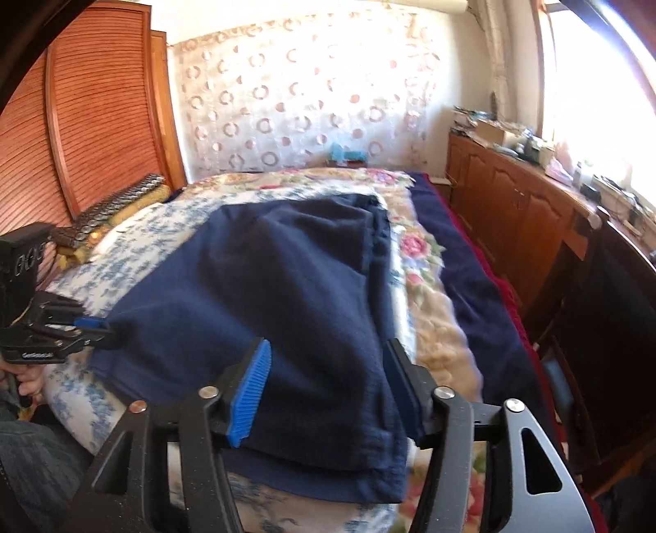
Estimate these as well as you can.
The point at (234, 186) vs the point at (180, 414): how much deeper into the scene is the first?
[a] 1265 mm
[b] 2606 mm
a
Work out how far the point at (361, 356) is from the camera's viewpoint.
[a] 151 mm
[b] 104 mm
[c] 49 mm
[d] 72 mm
a
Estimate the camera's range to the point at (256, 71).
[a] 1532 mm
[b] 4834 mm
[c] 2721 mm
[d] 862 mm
a
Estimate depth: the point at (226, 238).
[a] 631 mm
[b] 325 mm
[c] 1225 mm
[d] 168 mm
b
